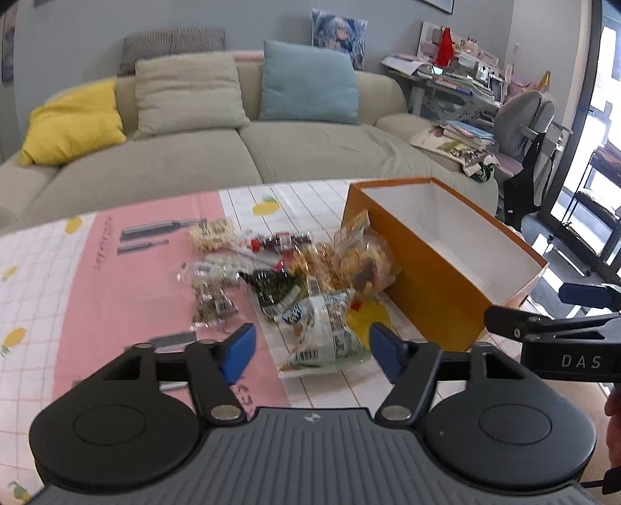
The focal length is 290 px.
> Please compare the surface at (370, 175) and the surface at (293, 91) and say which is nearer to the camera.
The surface at (370, 175).
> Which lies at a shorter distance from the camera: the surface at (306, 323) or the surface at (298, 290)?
The surface at (306, 323).
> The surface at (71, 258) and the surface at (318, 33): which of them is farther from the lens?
The surface at (318, 33).
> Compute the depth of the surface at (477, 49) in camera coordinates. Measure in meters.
1.362m.
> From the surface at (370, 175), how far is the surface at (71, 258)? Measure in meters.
0.806m.
